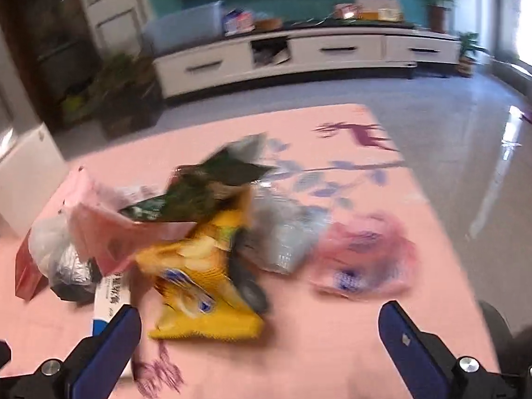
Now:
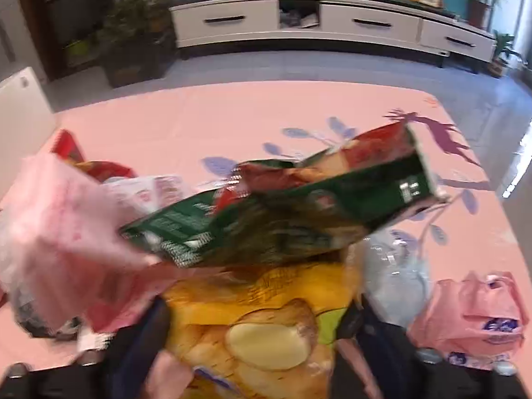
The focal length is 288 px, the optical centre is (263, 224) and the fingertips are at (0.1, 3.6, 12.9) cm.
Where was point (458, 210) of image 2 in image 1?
[368, 185]
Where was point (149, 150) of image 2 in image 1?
[141, 177]
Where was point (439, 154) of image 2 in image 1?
[356, 149]
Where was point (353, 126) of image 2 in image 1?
[287, 141]
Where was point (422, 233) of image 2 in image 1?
[333, 204]
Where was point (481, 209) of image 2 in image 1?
[391, 181]
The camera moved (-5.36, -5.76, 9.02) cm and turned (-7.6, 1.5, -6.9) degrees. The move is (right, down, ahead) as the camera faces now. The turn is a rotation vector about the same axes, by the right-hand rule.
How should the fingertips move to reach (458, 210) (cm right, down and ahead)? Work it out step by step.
Same point in image 1: (368, 185)
Lens distortion: too large to triangulate
Depth by eye ≈ 20.5 cm
Right of the camera ≈ 16.6 cm
Down from the camera ≈ -1.2 cm
Offset = (right, down, depth) − fingertips = (16.6, -1.2, 20.5) − (0.1, 3.6, 12.9) = (16.5, -4.8, 7.6) cm
Is that point where the fingertips would close? no
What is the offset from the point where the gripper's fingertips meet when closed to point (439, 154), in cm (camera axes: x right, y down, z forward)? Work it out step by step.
Same point in image 1: (356, 149)
Lens distortion: too large to triangulate
Depth by eye ≈ 24.7 cm
Right of the camera ≈ 17.9 cm
Down from the camera ≈ -7.1 cm
Offset = (right, down, depth) − fingertips = (17.9, -7.1, 24.7) − (0.1, 3.6, 12.9) = (17.8, -10.7, 11.8) cm
Is that point where the fingertips would close? no
